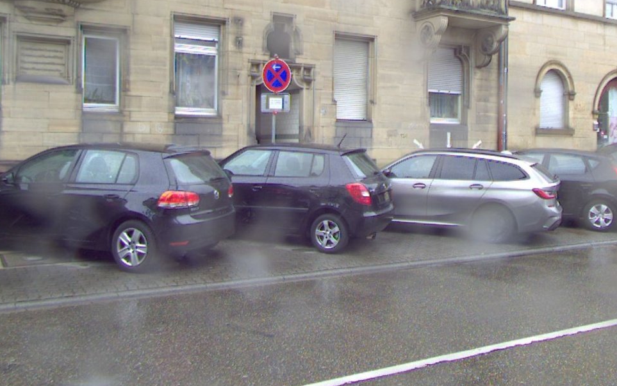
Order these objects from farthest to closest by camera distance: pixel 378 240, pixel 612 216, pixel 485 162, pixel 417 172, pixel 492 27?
1. pixel 492 27
2. pixel 612 216
3. pixel 417 172
4. pixel 485 162
5. pixel 378 240

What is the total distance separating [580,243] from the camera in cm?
1036

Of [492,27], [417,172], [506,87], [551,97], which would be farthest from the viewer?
[551,97]

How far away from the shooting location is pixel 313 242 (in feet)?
30.4

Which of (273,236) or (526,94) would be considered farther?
(526,94)

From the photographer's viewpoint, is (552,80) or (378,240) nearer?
(378,240)

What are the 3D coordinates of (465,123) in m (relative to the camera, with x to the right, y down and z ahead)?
(4.59, -1.96, 18.25)

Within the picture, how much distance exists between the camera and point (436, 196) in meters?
10.7

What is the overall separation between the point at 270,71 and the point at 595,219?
267 inches

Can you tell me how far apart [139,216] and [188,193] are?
63 centimetres

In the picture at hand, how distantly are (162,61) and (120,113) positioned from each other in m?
1.44

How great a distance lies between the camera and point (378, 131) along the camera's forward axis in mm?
16731

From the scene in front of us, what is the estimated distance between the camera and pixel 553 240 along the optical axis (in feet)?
35.0

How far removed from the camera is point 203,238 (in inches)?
317

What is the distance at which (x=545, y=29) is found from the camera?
19768 millimetres

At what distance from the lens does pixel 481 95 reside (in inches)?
726

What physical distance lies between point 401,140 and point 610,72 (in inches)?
380

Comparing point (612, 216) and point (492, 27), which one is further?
point (492, 27)

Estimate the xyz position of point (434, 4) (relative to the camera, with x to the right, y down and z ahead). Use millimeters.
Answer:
(3289, -4742, 16129)

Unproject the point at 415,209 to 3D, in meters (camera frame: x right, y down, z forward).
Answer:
(1.85, 0.27, 10.89)

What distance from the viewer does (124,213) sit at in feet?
26.0

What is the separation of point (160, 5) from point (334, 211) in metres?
7.02

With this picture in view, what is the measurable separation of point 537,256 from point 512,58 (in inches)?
411
